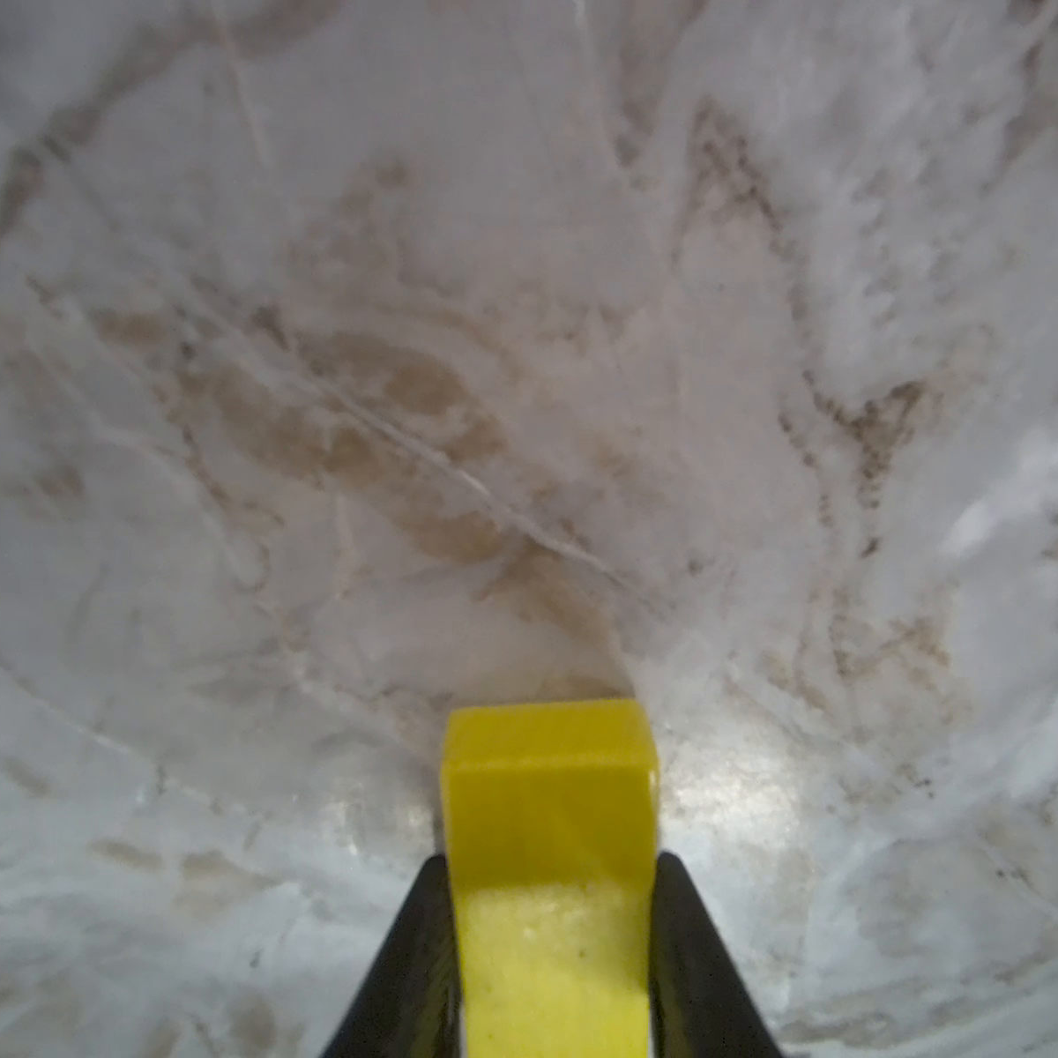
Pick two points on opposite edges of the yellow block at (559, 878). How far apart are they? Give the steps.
Actual size ≈ 2.8 cm
Edge pixels: (450, 878), (653, 878)
Size in the image = 653 - 450 = 203 px
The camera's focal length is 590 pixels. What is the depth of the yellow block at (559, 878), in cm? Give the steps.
Depth = focal length · actual size / size in the image = 590 · 2.8 / 203 = 8.1 cm
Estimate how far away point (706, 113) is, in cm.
6.7
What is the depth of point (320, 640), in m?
0.09
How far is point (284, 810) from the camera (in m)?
0.09
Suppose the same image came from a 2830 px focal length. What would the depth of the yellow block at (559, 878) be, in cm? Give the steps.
Depth = focal length · actual size / size in the image = 2830 · 2.8 / 203 = 39.0 cm
